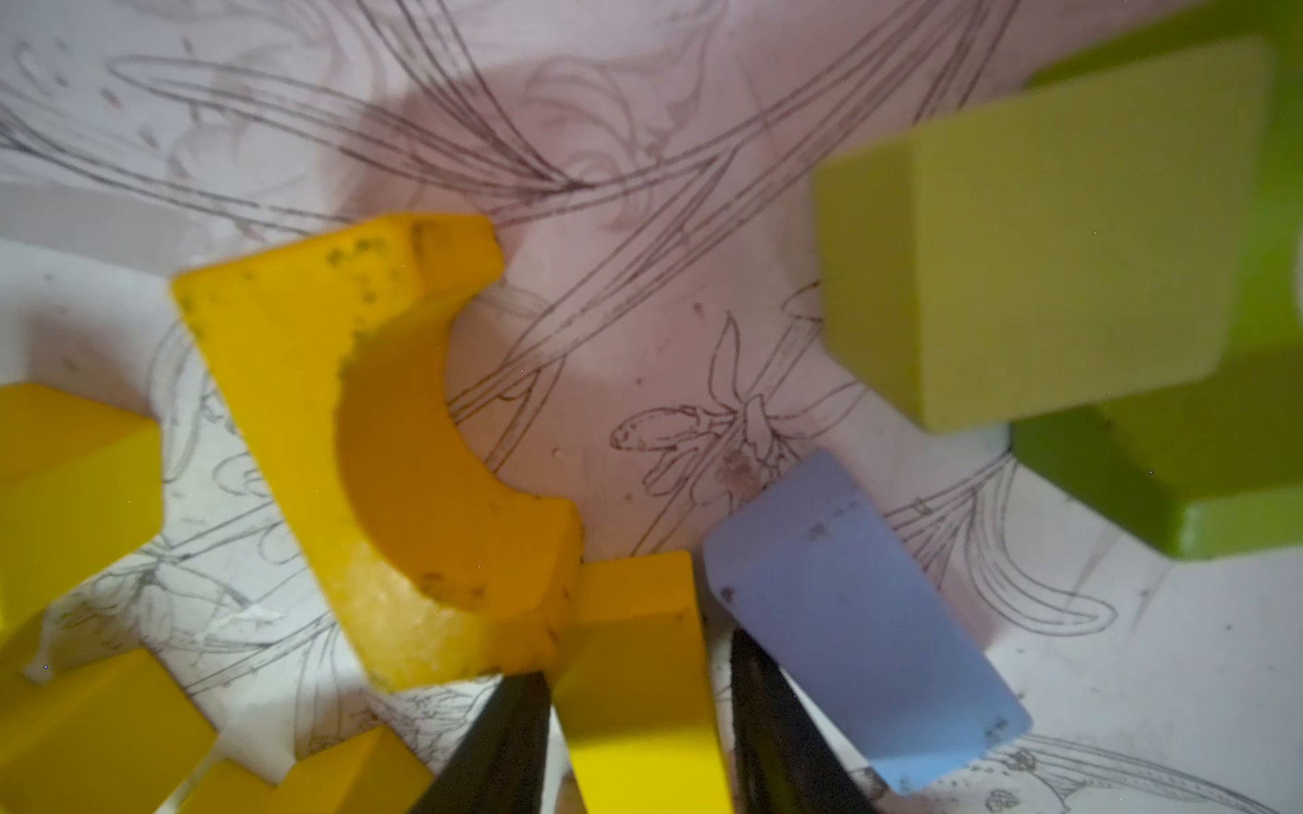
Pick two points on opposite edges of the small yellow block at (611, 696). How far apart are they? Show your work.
Actual size: about 3.0 cm
Edges: (554, 706), (709, 680)
Size in pixels = sqrt((709 - 554)^2 + (706 - 680)^2) = 157 px
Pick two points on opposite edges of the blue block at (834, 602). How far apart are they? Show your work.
Actual size: about 6.2 cm
Edges: (754, 498), (961, 767)
Size in pixels = sqrt((961 - 754)^2 + (767 - 498)^2) = 339 px
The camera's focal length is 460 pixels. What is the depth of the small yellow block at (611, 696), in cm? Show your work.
Distance from the camera = focal length * actual size / size in pixels = 460 * 3.0 / 157 = 8.8 cm
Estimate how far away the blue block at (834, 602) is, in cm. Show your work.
Distance from the camera = focal length * actual size / size in pixels = 460 * 6.2 / 339 = 8.4 cm
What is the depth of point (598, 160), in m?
0.071
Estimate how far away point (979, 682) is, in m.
0.081
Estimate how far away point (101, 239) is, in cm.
7.7
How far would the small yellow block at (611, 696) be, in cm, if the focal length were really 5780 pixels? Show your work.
Distance from the camera = focal length * actual size / size in pixels = 5780 * 3.0 / 157 = 110.4 cm
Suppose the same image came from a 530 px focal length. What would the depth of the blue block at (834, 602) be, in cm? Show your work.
Distance from the camera = focal length * actual size / size in pixels = 530 * 6.2 / 339 = 9.7 cm
